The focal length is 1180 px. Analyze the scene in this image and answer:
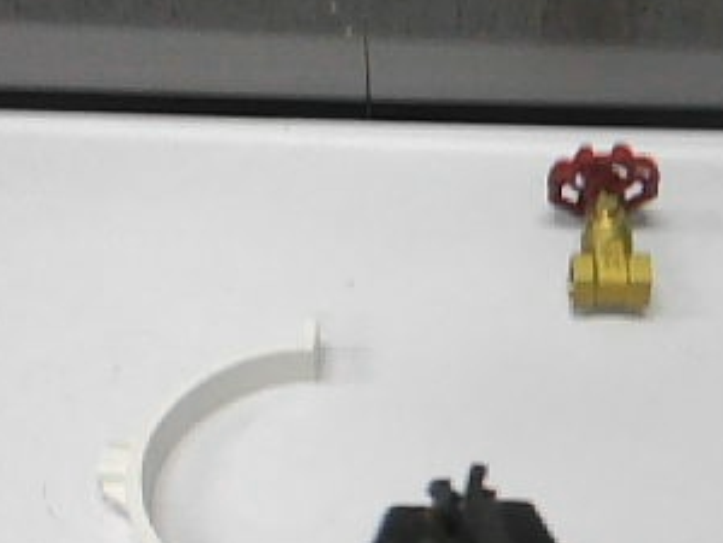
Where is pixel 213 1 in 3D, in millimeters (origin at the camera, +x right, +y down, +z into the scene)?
(-70, -128, 574)

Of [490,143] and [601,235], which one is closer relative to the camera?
[601,235]

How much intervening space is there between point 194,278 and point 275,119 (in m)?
0.119

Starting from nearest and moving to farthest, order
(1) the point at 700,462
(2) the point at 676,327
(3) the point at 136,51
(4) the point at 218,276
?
(1) the point at 700,462 → (2) the point at 676,327 → (4) the point at 218,276 → (3) the point at 136,51

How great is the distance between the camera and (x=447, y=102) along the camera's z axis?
619 millimetres

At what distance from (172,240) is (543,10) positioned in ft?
0.673

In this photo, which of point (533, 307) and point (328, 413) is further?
point (533, 307)

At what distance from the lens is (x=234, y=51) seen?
1.959 ft

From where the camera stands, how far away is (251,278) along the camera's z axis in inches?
21.34

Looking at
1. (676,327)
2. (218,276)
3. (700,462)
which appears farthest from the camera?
(218,276)

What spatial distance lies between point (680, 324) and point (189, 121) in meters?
0.275

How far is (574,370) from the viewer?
496mm

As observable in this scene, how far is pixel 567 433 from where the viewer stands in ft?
1.550

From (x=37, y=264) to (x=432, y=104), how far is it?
0.213 meters

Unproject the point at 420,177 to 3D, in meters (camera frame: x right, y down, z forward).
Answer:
(0.029, -0.047, 0.587)

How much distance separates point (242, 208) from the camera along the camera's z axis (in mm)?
576

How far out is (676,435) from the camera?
1.537 ft

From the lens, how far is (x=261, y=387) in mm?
497

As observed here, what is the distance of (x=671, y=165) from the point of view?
1.925 feet

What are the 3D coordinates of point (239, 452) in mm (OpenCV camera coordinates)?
(-48, 72, 475)

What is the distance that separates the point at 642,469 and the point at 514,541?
14.26 inches

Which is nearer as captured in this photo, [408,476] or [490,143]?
[408,476]

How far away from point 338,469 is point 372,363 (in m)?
0.055
